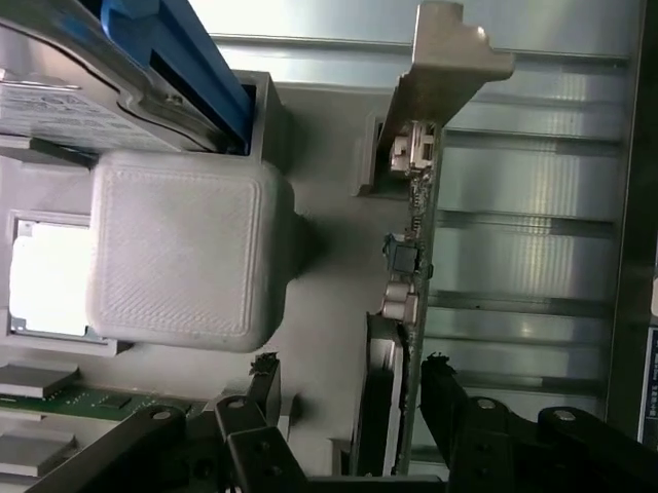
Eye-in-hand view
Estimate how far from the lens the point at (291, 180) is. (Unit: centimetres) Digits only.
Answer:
19.7
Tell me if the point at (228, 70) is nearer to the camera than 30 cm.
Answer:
Yes
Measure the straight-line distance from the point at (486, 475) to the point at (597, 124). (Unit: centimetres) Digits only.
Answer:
18.5
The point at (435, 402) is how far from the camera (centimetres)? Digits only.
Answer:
12.8
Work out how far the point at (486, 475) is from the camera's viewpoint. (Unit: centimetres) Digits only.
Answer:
7.5
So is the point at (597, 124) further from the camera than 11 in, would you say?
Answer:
No
